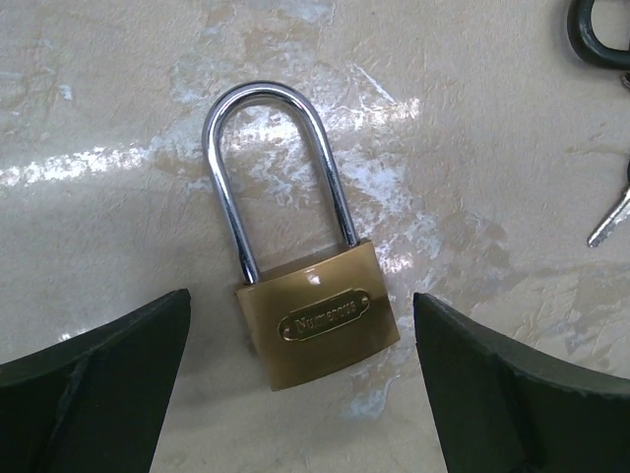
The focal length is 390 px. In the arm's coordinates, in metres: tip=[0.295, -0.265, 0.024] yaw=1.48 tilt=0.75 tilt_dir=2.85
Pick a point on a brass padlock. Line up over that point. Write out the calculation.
Brass padlock: at (318, 310)
Going straight down, the gripper lands at: (300, 302)
Gap right in the picture ~ 0.006 m
Gap up in the picture ~ -0.001 m
Picture right, in the arm's axes = (cos(yaw), sin(yaw)) = (cos(1.48), sin(1.48)) = (0.091, 0.996)
Picture up, in the arm's axes = (-sin(yaw), cos(yaw)) = (-0.996, 0.091)
Move = gap right * picture right + gap up * picture up = 0.006 * (0.091, 0.996) + (-0.001) * (-0.996, 0.091) = (0.002, 0.006) m
New position = tip + move = (0.295, -0.265) + (0.002, 0.006) = (0.297, -0.259) m
Distance to move = sqrt(0.002**2 + 0.006**2) = 0.006 m
Lined up before moving (within 0.02 m)? 0.006 < 0.02, so yes
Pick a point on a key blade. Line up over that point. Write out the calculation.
Key blade: at (604, 227)
Going straight down, the gripper lands at: (300, 302)
Gap right in the picture ~ 0.152 m
Gap up in the picture ~ 0.028 m
Picture right, in the arm's axes = (cos(yaw), sin(yaw)) = (cos(1.48), sin(1.48)) = (0.091, 0.996)
Picture up, in the arm's axes = (-sin(yaw), cos(yaw)) = (-0.996, 0.091)
Move = gap right * picture right + gap up * picture up = 0.152 * (0.091, 0.996) + 0.028 * (-0.996, 0.091) = (-0.014, 0.154) m
New position = tip + move = (0.295, -0.265) + (-0.014, 0.154) = (0.281, -0.111) m
Distance to move = sqrt((-0.014)**2 + 0.154**2) = 0.155 m
Lined up before moving (within 0.02 m)? 0.155 >= 0.02, so no
